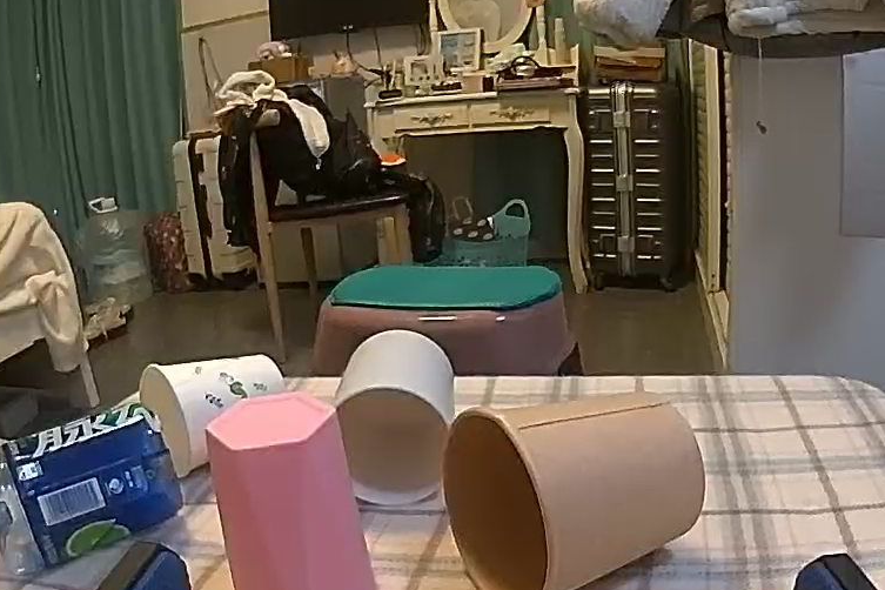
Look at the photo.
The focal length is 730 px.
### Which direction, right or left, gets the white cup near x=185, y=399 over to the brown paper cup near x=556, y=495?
right

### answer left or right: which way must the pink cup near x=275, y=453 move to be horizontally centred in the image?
right

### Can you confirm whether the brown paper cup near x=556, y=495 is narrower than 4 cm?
no

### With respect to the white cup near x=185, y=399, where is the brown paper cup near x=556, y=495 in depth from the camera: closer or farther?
closer

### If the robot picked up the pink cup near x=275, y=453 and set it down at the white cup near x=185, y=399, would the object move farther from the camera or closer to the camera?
farther

